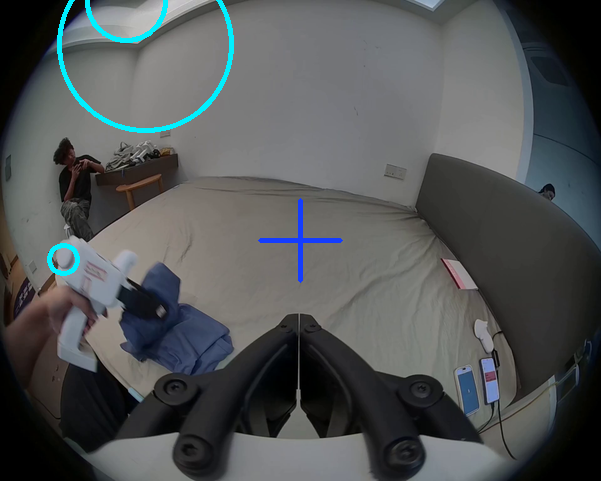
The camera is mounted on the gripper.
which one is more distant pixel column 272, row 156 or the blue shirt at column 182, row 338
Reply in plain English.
In this photo, of pixel column 272, row 156 and the blue shirt at column 182, row 338, the more distant one is pixel column 272, row 156.

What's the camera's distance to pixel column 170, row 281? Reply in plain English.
The camera sees pixel column 170, row 281 at a depth of 316 millimeters.

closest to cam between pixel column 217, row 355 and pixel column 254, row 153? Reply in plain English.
Measured from the camera, the closer of pixel column 217, row 355 and pixel column 254, row 153 is pixel column 217, row 355.

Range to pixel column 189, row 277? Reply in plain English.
Along the camera's viewing axis, pixel column 189, row 277 is 483 millimeters out.

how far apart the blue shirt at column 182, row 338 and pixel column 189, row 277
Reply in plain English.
The direct distance between the blue shirt at column 182, row 338 and pixel column 189, row 277 works out to 229 millimeters.

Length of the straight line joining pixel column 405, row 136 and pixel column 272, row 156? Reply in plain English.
distance from pixel column 405, row 136 to pixel column 272, row 156 is roughly 1063 millimeters

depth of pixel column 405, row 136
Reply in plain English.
Along the camera's viewing axis, pixel column 405, row 136 is 1048 millimeters out.

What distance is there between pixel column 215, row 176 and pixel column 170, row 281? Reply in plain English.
The estimated distance from pixel column 170, row 281 to pixel column 215, row 176 is 1436 millimeters.

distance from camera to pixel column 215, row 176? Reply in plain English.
Along the camera's viewing axis, pixel column 215, row 176 is 1466 millimeters out.

